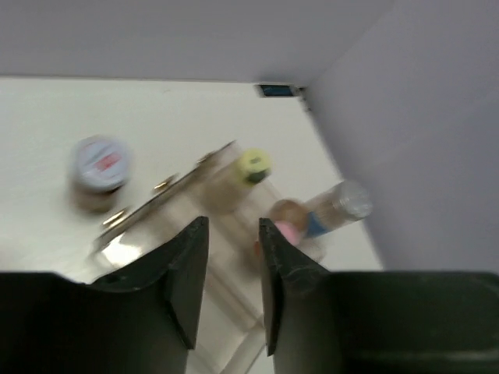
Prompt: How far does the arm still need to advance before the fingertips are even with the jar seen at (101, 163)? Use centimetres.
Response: 14.5 cm

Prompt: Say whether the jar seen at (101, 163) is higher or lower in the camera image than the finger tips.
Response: higher

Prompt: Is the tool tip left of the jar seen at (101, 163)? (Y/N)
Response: N

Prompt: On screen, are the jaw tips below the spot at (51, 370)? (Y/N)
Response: N

